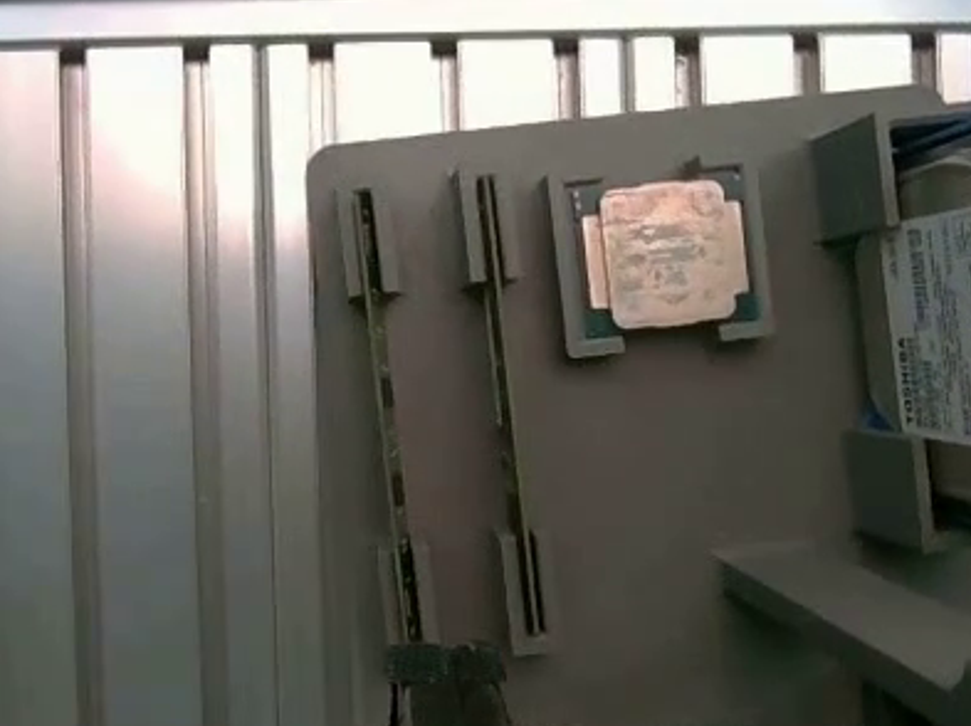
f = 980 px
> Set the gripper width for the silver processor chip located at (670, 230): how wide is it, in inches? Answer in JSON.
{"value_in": 1.7}
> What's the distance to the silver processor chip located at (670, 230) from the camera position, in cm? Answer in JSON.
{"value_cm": 29.6}
